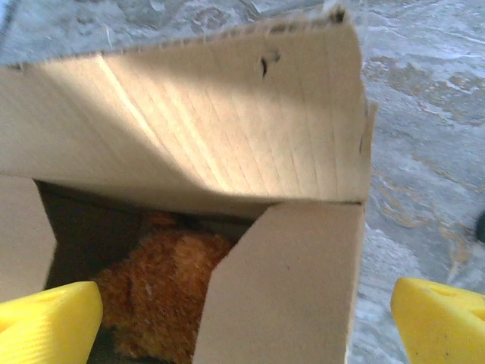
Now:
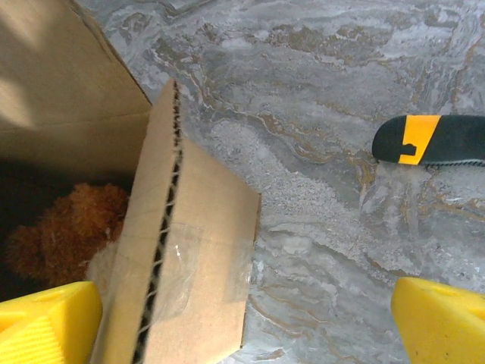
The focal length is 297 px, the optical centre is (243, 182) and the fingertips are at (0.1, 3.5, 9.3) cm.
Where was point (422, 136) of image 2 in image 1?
out of view
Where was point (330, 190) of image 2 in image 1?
[414, 259]
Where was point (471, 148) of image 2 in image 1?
out of view
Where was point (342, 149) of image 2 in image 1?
[436, 216]
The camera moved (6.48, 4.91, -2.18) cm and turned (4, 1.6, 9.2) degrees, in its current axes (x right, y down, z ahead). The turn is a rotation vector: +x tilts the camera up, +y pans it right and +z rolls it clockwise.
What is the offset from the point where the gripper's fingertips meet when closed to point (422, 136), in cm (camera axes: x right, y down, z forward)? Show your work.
In image 1: out of view, so can't triangulate
Depth: about 22.0 cm
Right of the camera: about 13.4 cm
Down from the camera: about -3.5 cm
From the fingertips = (right, down, depth) - fingertips = (13.4, -3.5, 22.0) - (0.1, 3.5, 9.3) = (13.3, -7.0, 12.7) cm
If I closed now, would that point be between the fingertips? no
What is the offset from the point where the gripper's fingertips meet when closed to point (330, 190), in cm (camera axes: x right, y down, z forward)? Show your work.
In image 1: (414, 259)
Lens distortion: small
With the camera's turn undone = (414, 259) rotated by (-4, -1.6, -9.2) degrees = (418, 252)
Parallax in x = 418 - 330 = 88 px
Pixels from centre = 418 - 243 = 175 px
Depth = (focal length * move right - pixels from centre * move ahead) / parallax = (297 * 6.48 - 175 * (-2.18)) / 88 = (1924.56 - (-381.5)) / 88 = 2306.06 / 88 = 26.2 cm
Right of the camera = (x - centre x) * depth / focal length = (330 - 243) * 26.2 / 297 = 7.7 cm
Down from the camera = (y - centre y) * depth / focal length = (190 - 182) * 26.2 / 297 = 0.7 cm
From the fingertips = (right, down, depth) - fingertips = (7.7, 0.7, 26.2) - (0.1, 3.5, 9.3) = (7.6, -2.8, 16.9) cm
If I closed now, would that point be between the fingertips? no
